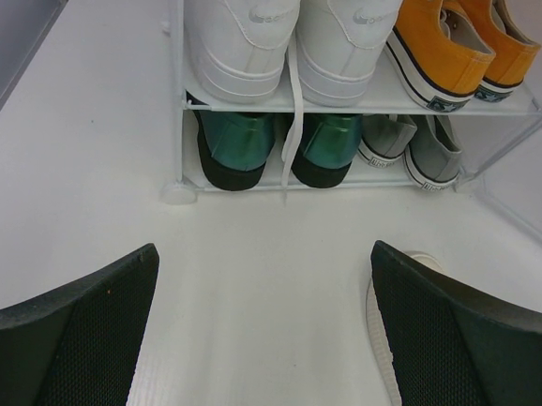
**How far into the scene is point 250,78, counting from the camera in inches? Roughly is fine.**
About 12 in from the camera.

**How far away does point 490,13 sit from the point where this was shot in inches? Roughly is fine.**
It's roughly 15 in from the lens.

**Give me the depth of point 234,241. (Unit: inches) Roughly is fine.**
Approximately 17 in.

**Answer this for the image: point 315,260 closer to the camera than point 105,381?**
No

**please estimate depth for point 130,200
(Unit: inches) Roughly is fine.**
17 in or so.

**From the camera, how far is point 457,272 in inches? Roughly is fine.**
Maybe 18 in.

